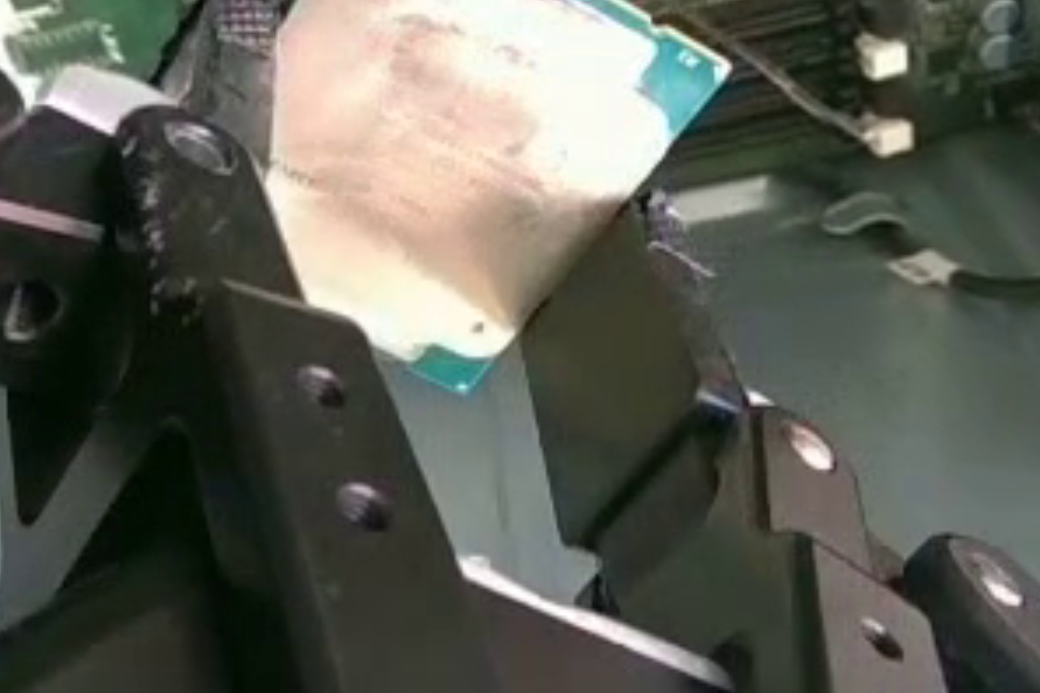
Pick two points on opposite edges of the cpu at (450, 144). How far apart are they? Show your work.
Real size ≈ 4.0 cm
Endpoints: (274, 45), (594, 226)
Size in pixels = √((594 − 274)² + (226 − 45)²) = 368 px
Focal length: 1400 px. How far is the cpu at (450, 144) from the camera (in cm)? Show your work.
Depth = focal length × real size / size in pixels = 1400 × 4.0 / 368 = 15.2 cm
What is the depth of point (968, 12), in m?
0.30
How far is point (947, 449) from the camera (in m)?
0.25
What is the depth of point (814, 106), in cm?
31.0
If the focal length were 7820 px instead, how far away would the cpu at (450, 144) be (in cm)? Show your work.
Depth = focal length × real size / size in pixels = 7820 × 4.0 / 368 = 85.0 cm
